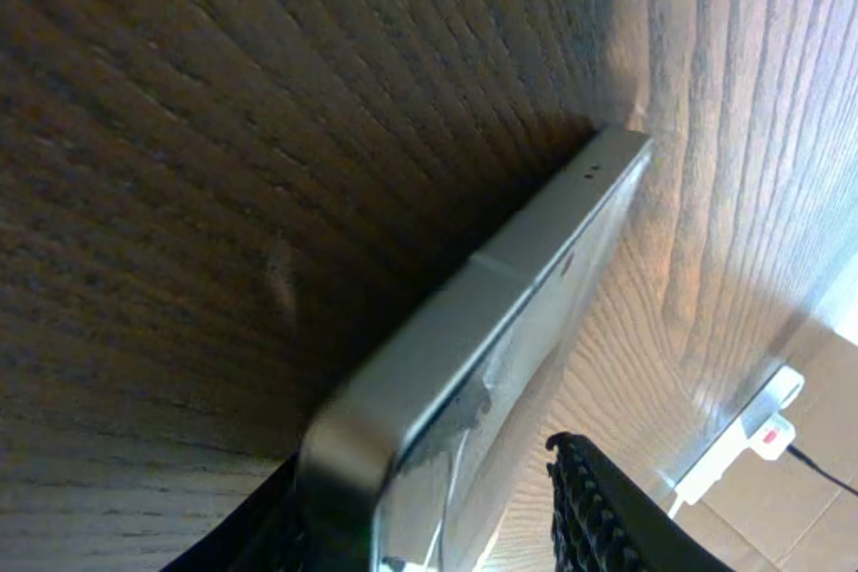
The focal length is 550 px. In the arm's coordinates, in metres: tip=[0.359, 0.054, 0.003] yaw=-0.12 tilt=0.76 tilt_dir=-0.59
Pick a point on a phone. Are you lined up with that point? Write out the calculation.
Phone: at (482, 347)
Where the gripper would land if lowered vertically: (455, 464)
Offset right in the picture ≈ 0.001 m
Offset up in the picture ≈ 0.035 m
Picture right, in the arm's axes = (cos(yaw), sin(yaw)) = (cos(-0.12), sin(-0.12)) = (0.993, -0.120)
Picture up, in the arm's axes = (-sin(yaw), cos(yaw)) = (0.120, 0.993)
Move = offset right · picture right + offset up · picture up = 0.001 · (0.993, -0.120) + 0.035 · (0.120, 0.993) = (0.005, 0.035) m
Target = tip + move = (0.359, 0.054) + (0.005, 0.035) = (0.364, 0.089) m
Distance to move = √(0.005² + 0.035²) = 0.035 m
Lined up (within 0.02 m)? 0.035 ≥ 0.02, so no
